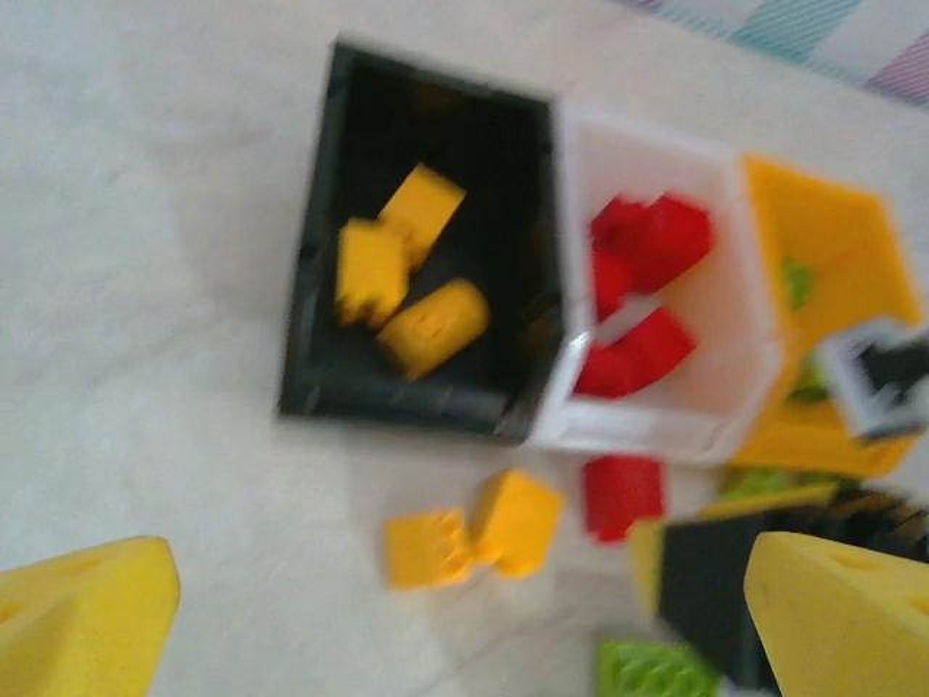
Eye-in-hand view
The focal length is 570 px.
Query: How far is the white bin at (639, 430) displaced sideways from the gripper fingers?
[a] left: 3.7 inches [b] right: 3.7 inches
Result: b
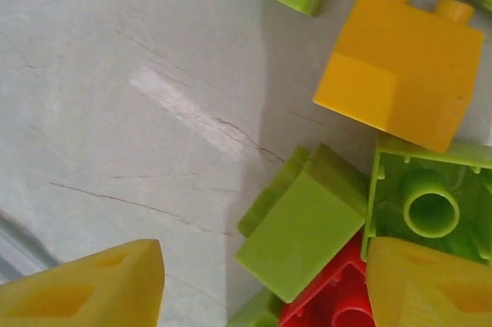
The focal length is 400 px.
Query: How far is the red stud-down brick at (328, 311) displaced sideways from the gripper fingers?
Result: right: 0.7 inches
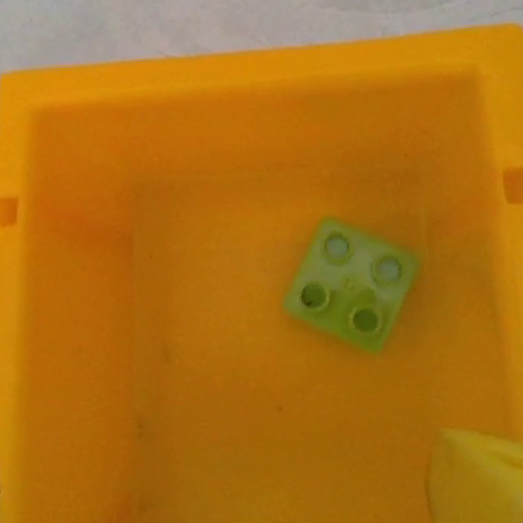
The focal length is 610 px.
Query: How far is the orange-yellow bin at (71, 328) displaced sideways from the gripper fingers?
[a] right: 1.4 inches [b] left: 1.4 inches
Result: b
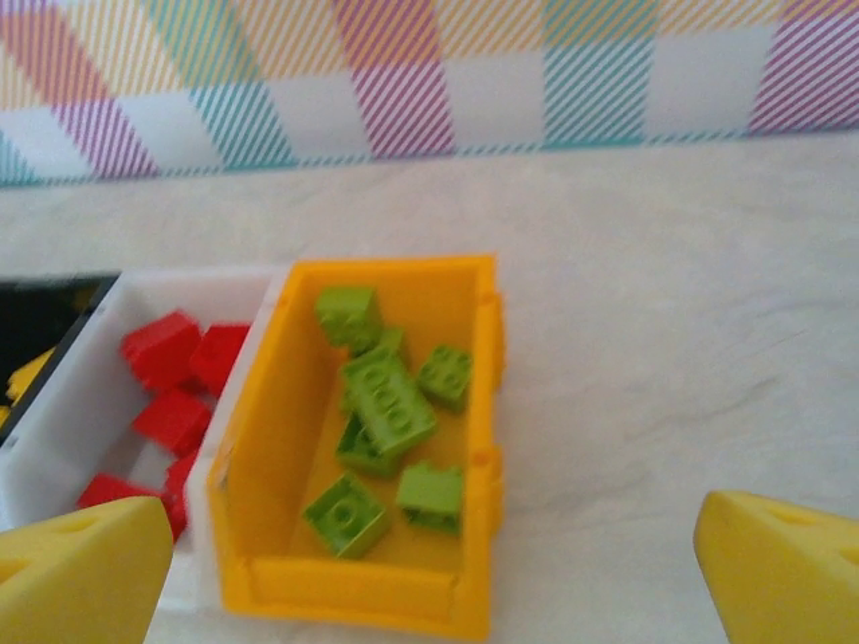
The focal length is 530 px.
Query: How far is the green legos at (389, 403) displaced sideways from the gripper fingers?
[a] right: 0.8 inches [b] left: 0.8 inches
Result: b
